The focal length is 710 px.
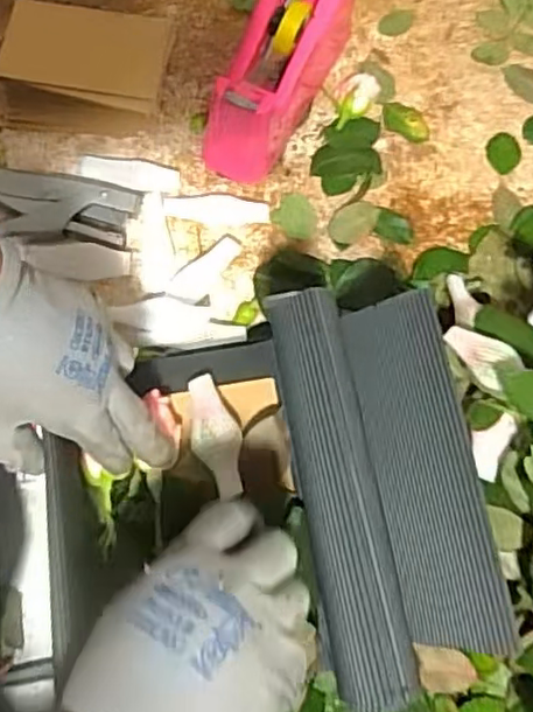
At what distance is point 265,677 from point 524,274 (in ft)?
1.33

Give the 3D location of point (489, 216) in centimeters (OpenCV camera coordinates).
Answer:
(19.4, -12.9, 62.2)

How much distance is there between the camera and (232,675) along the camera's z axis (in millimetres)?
337

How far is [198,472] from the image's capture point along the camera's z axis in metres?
0.50

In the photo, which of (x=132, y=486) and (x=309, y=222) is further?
(x=309, y=222)

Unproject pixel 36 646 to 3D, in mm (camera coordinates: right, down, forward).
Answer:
(-164, 193, 542)

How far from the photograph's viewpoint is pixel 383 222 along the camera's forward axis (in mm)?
614

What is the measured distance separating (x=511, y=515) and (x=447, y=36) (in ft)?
1.39

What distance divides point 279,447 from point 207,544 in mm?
149

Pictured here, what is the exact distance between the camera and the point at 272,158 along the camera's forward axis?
626mm

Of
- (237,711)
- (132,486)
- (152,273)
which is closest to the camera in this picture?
(237,711)

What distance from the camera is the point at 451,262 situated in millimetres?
611

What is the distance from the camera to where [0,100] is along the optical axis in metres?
0.60

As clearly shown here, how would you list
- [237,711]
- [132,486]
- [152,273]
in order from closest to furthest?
[237,711] → [132,486] → [152,273]

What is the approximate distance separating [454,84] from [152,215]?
12.14 inches

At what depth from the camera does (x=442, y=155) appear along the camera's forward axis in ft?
2.06

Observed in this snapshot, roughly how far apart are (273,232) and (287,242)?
1.4cm

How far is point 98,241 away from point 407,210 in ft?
0.88

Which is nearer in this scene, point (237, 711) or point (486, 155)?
point (237, 711)

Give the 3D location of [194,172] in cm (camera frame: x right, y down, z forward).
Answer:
(-6.4, -16.7, 60.7)

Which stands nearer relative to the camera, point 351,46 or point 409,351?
point 409,351

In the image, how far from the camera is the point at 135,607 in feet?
1.12

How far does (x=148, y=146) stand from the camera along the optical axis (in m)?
0.61
